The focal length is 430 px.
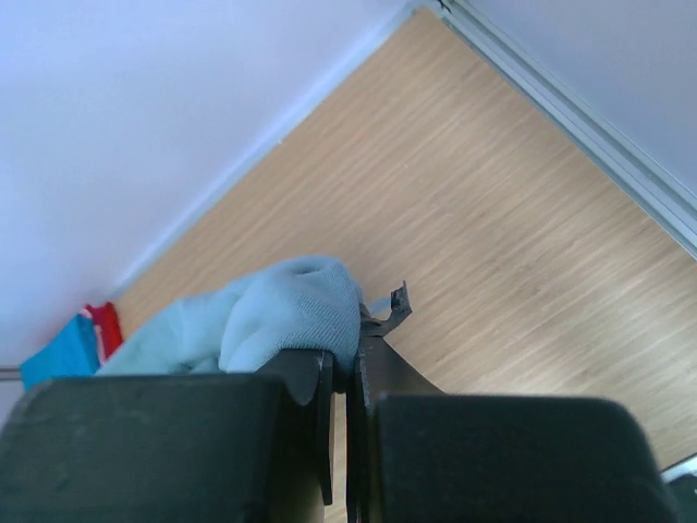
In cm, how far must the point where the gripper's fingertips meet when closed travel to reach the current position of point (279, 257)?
58.7

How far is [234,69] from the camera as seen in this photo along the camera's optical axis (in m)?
0.658

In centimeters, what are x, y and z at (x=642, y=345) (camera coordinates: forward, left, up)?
(47.3, -32.7, -9.5)

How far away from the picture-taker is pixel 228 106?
70.3cm

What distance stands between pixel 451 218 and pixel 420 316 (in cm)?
14.4

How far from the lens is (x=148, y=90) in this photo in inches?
24.32

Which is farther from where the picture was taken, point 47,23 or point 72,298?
point 72,298

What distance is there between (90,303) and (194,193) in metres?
0.354

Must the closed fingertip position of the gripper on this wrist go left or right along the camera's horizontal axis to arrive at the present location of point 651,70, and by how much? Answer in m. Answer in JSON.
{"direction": "right", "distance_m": 0.296}

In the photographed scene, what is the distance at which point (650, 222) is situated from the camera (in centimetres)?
49.1

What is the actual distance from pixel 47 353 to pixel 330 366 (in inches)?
39.41

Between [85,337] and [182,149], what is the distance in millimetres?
418

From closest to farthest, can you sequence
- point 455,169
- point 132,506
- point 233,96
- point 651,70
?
point 132,506, point 651,70, point 455,169, point 233,96

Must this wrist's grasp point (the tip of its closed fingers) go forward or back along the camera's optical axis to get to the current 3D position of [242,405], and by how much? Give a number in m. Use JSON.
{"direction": "back", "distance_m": 0.116}

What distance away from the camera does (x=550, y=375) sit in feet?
1.666

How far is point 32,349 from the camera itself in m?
0.945

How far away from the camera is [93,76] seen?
0.565m

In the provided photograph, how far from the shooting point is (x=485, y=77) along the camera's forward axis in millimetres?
621

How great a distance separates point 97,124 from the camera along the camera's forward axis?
62.0cm

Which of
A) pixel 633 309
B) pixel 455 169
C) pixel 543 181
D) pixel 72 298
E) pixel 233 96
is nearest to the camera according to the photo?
pixel 633 309

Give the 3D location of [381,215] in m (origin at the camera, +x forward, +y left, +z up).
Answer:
(0.653, -0.048, 0.070)

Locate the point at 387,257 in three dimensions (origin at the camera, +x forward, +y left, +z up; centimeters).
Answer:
(63.4, -5.5, 0.5)

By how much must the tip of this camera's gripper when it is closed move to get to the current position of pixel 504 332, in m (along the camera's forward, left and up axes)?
(0.391, -0.199, -0.073)

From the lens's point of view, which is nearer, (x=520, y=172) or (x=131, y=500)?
(x=131, y=500)

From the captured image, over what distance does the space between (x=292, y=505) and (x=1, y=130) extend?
716 mm

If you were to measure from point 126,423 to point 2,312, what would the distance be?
102.2cm

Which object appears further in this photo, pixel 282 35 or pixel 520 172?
pixel 282 35
